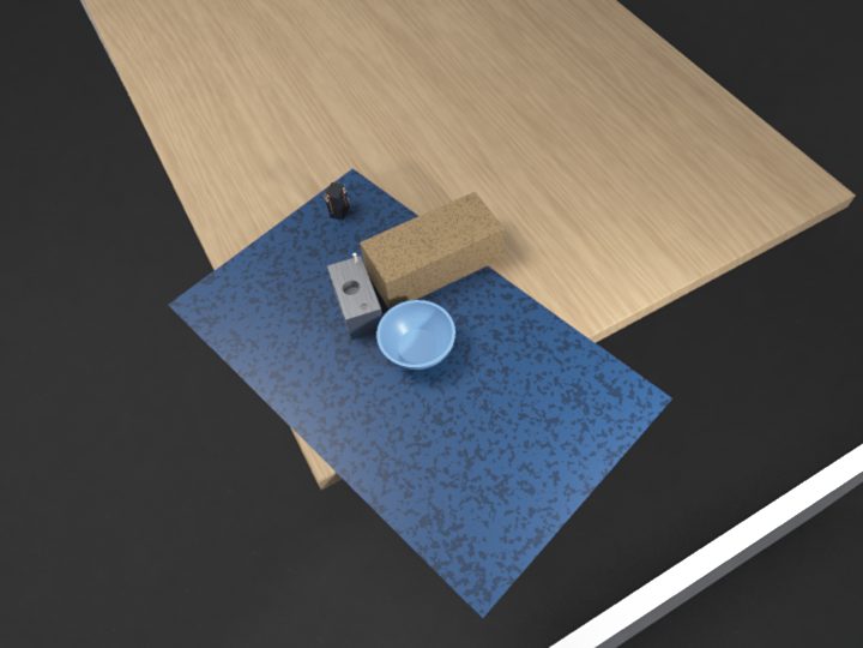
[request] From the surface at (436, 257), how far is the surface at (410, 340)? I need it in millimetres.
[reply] 119
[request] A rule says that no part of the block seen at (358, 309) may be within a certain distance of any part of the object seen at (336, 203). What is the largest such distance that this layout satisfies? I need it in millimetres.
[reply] 118
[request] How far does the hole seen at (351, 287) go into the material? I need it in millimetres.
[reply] 17
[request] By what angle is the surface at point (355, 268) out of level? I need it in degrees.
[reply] 1
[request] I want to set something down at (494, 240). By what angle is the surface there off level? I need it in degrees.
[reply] 89
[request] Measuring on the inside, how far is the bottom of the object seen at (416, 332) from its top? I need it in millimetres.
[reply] 34
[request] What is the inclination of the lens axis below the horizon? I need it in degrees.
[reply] 58
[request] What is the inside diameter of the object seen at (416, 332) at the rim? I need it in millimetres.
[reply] 97
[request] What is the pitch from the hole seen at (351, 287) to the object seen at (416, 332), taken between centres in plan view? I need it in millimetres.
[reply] 112
